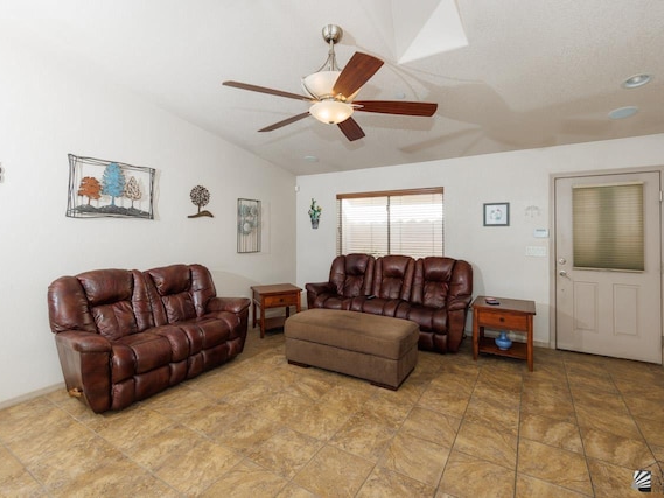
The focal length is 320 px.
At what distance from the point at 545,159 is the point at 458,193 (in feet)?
3.60

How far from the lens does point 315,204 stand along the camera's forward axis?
18.5 feet

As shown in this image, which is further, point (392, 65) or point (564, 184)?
point (564, 184)

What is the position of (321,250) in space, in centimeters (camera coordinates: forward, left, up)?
(564, 17, -2)

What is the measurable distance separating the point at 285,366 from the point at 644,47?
391cm

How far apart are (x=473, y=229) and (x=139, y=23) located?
4.12 metres

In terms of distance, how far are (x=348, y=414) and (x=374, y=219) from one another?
129 inches

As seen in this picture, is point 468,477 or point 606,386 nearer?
point 468,477

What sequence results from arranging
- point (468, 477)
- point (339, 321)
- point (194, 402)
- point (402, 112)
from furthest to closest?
point (339, 321)
point (194, 402)
point (402, 112)
point (468, 477)

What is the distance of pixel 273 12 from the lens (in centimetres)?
215

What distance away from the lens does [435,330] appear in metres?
3.61

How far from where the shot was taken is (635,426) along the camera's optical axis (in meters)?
2.20

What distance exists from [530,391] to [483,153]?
2916 mm

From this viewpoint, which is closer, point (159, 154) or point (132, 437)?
point (132, 437)

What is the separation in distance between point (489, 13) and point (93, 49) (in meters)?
3.15

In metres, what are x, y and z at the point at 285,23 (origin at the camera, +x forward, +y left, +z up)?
(2.22, 0.32, 1.57)

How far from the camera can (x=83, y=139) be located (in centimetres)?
318

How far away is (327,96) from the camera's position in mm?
2005

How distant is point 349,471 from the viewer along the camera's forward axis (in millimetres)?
1879

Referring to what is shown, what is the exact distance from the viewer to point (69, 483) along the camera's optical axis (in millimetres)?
1869

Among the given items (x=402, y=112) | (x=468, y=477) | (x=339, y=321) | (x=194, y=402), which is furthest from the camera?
(x=339, y=321)

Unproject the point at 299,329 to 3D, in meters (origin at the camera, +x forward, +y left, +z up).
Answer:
(3.34, 0.33, -0.84)

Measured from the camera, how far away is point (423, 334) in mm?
3680
